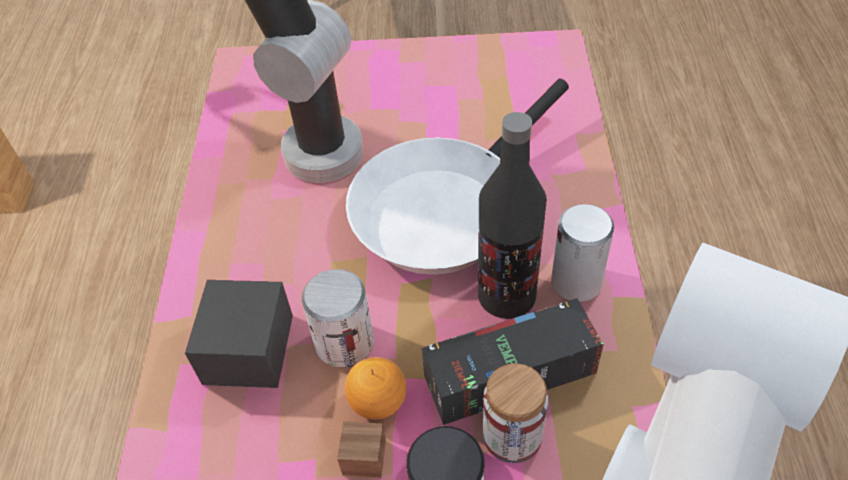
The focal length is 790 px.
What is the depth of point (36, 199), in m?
2.17
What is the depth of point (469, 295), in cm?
102.8
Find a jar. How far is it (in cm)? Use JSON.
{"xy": [514, 413], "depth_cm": 79.5}
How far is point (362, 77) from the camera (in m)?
1.32
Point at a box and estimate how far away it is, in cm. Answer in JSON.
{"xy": [517, 340], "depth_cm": 90.3}
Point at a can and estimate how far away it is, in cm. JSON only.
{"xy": [581, 252], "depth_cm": 93.0}
